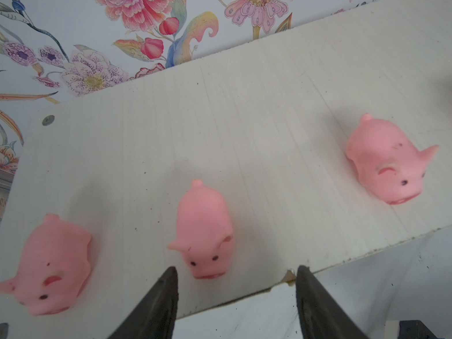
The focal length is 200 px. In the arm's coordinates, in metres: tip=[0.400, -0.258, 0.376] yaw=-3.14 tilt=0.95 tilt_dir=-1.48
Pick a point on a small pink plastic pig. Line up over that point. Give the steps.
Small pink plastic pig: pixel (54, 269)
Where the gripper would land: (239, 278)
Gap right in the image: about -0.096 m
Gap up in the image: about 0.005 m
Image right, in the arm's axes = (cos(yaw), sin(yaw)) = (cos(-3.14), sin(-3.14)) = (-1.000, -0.002)
Image up, in the arm's axes = (-sin(yaw), cos(yaw)) = (0.002, -1.000)
Move = gap right * image right + gap up * image up = -0.096 * (-1.000, -0.002) + 0.005 * (0.002, -1.000) = (0.096, -0.005) m
Target = tip + move = (0.400, -0.258) + (0.096, -0.005) = (0.496, -0.263) m
Length of the move = sqrt(0.096^2 + (-0.005)^2) = 0.096 m
Already lined up (within 0.02 m)? 0.096 >= 0.02, so no
